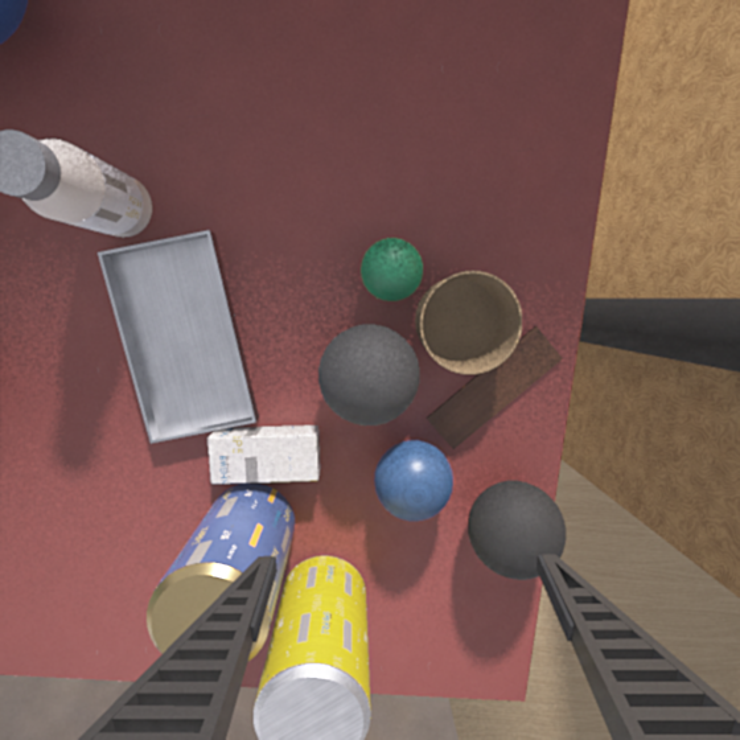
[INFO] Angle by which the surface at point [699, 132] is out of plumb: 0 deg
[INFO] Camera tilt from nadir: 9 deg
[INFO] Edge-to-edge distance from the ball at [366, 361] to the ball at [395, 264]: 0.7 inches
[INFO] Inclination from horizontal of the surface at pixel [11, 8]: 78 deg
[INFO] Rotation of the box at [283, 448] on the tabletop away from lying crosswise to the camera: 1 deg
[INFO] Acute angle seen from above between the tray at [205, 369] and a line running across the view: 79 deg
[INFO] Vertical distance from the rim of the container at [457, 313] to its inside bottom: 1.7 inches
